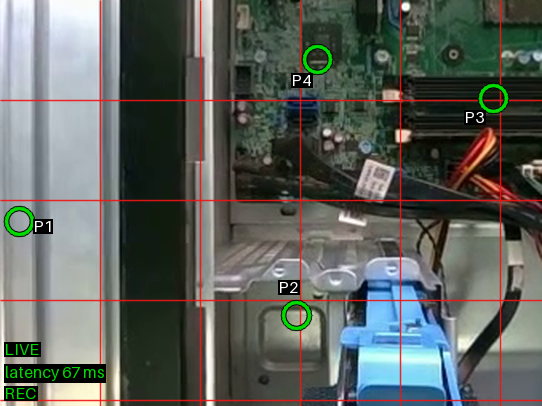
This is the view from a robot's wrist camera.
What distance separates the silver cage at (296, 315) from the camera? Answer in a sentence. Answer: The silver cage at (296, 315) sits about 36.3 centimeters away.
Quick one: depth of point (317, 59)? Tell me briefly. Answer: Looks like 34.1 centimeters.
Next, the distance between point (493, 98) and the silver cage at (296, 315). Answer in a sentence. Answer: I'd say 16.2 centimeters.
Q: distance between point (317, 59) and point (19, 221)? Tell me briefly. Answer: Approximately 19.3 centimeters.
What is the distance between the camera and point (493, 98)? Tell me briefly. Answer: 32.3 centimeters, roughly.
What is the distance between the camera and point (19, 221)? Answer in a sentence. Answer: It's 38.2 centimeters away.
